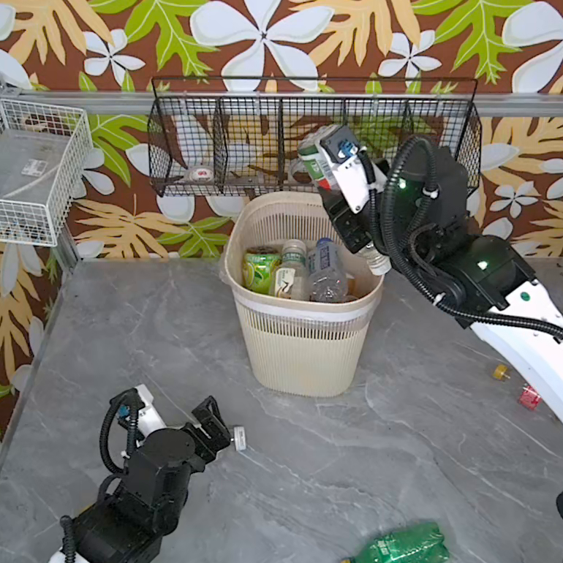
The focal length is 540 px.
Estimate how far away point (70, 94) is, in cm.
94.8
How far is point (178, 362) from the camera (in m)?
1.07
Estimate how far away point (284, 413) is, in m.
0.99
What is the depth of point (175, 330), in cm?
110.6
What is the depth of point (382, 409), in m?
1.00
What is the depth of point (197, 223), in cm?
118.8
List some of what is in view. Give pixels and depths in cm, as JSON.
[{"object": "white wire basket", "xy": [10, 169], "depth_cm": 87.0}]
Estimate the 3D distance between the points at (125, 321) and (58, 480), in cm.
34.4
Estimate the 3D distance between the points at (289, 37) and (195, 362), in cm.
60.6
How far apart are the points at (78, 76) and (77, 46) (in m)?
0.05
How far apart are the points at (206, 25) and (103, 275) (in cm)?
59.5
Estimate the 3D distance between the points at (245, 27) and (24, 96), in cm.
41.3
